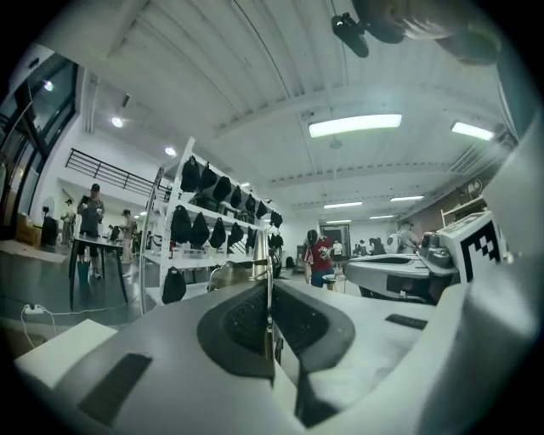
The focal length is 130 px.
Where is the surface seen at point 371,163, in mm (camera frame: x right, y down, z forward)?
(2284, -1223, 2381)

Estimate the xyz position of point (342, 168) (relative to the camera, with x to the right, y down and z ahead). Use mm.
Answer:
(1710, -1152, 2724)

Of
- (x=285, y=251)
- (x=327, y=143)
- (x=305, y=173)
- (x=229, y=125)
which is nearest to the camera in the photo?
(x=229, y=125)

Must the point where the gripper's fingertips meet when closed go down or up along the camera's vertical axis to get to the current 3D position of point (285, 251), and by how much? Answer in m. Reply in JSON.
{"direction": "down", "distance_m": 1.549}

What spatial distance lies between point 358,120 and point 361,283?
5.919 ft

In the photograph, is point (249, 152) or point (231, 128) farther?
point (249, 152)

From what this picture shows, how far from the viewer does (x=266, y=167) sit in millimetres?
2901

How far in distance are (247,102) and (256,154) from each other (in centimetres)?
111.0

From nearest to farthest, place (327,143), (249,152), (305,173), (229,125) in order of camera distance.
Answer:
(229,125) → (327,143) → (249,152) → (305,173)

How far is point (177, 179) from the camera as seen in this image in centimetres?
79.3

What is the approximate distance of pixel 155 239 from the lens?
4.719 m

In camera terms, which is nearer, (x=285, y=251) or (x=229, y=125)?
(x=229, y=125)

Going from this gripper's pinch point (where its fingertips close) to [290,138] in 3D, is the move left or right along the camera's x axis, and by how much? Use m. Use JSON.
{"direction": "right", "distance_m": 0.318}

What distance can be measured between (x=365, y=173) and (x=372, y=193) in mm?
1736

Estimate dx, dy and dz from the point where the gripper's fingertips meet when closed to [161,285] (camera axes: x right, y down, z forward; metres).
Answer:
(-0.705, 0.389, 0.503)

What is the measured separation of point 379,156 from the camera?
6.904 ft

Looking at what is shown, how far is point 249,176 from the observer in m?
2.862

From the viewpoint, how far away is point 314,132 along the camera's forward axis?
1.406 meters

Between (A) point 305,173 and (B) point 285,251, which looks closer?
(A) point 305,173

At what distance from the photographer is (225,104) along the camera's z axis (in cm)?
135.9

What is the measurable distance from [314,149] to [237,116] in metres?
1.479

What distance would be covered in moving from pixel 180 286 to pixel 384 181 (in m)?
4.700

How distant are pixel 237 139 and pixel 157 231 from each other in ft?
21.220

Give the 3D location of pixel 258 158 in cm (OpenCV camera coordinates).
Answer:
(-26.0, -123.5, 256.1)

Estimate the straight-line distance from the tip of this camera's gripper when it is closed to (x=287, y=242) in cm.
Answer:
590.7

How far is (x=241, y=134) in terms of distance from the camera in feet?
6.304

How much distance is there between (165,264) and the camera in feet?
2.189
